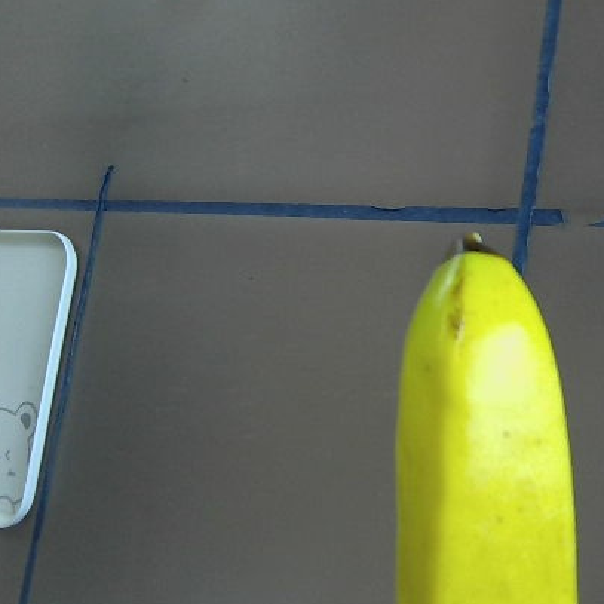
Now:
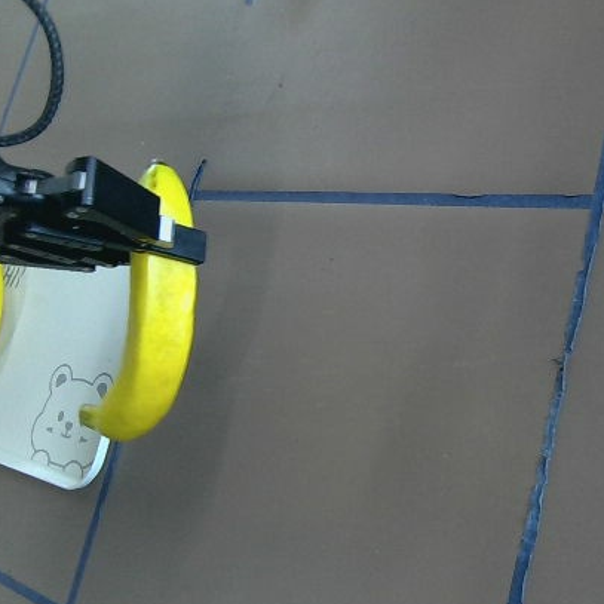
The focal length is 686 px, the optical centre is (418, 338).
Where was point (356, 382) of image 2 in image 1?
[285, 413]
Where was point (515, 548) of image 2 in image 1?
hidden
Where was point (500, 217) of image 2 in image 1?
[424, 233]
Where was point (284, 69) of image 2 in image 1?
[187, 61]
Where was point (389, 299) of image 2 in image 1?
[313, 322]
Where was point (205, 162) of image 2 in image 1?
[112, 168]
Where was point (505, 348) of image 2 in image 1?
hidden
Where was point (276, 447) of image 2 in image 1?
[208, 482]
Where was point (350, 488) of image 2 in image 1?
[286, 527]
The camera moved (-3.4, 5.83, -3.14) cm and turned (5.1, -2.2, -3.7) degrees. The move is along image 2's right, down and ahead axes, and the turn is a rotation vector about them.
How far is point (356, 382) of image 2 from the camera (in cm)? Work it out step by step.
Match in image 1: (285, 413)
Lens distortion: small
Without the rotation = (285, 413) rotated by (-5.1, 2.2, 3.7) degrees = (304, 467)
Shift in y = 467 − 382 = 85 px
Pixels from centre = 467 − 338 = 129 px
Depth = (focal length × move down − pixels from centre × move ahead) / shift = (686 × 5.83 − 129 × (-3.14)) / 85 = (3999.38 − (-405.06)) / 85 = 4404.44 / 85 = 51.8 cm
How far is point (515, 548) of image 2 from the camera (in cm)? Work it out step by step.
Match in image 1: hidden, so can't triangulate
Depth by eye ≈ 42.7 cm
